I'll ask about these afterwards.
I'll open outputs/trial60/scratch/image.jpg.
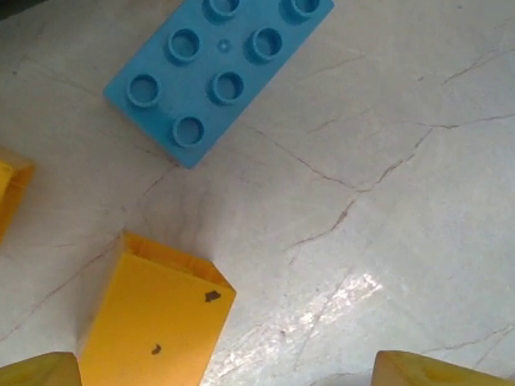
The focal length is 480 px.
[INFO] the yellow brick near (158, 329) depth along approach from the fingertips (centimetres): 2.7
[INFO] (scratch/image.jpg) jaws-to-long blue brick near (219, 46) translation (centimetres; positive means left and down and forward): 0.1, -5.1, 6.7
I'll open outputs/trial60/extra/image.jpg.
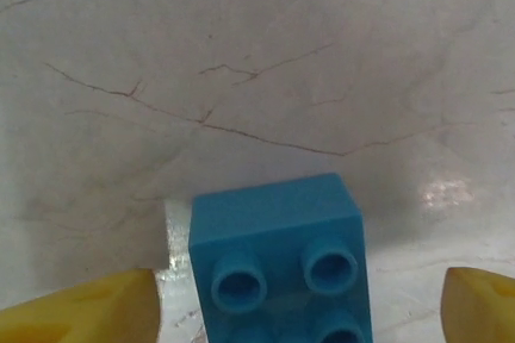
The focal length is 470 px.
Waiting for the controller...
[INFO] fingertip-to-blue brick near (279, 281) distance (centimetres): 1.0
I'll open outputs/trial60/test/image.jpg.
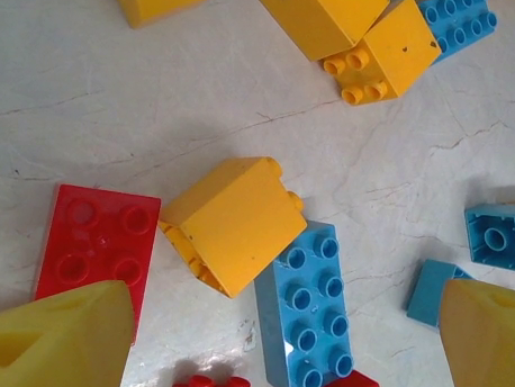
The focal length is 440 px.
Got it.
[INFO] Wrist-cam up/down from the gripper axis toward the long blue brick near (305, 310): down
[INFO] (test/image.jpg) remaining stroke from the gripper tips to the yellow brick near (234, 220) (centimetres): 5.3
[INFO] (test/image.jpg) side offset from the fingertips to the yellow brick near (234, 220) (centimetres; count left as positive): 1.6
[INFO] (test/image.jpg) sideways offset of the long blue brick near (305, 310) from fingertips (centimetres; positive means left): -0.8
